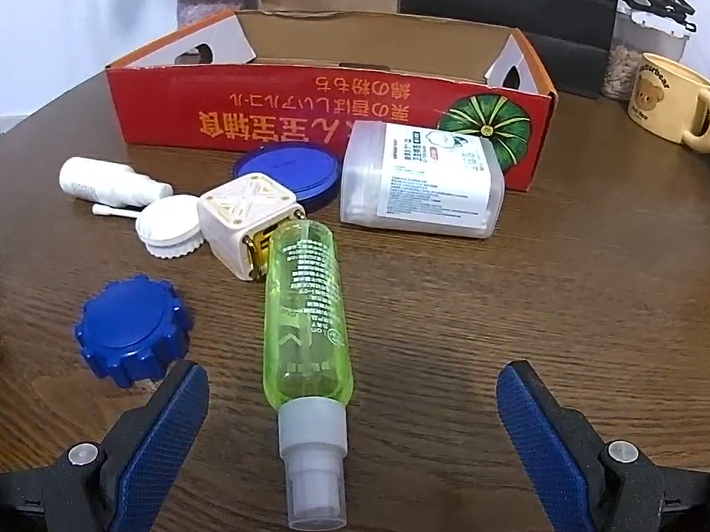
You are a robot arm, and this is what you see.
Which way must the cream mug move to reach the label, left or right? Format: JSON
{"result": "left"}
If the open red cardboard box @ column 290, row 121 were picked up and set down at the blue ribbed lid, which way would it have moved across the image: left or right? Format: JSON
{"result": "left"}
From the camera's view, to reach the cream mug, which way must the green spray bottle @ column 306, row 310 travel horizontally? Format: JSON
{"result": "right"}
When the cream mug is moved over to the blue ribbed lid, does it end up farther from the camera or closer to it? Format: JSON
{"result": "closer"}
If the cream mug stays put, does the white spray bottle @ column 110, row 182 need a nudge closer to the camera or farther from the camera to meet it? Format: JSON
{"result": "farther"}
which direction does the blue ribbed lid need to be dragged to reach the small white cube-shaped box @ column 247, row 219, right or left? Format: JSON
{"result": "right"}
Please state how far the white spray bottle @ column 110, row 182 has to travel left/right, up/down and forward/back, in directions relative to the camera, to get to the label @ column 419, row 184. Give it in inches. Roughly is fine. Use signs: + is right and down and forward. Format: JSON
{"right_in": 7, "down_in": 0, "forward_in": -1}
